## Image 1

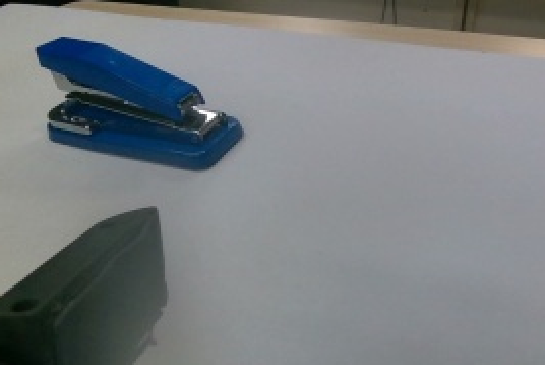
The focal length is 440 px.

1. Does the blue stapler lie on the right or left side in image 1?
Left.
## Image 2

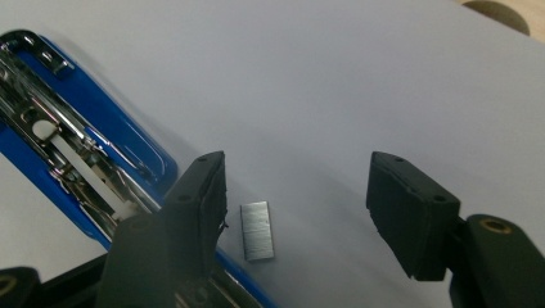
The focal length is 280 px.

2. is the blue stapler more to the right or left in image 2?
Left.
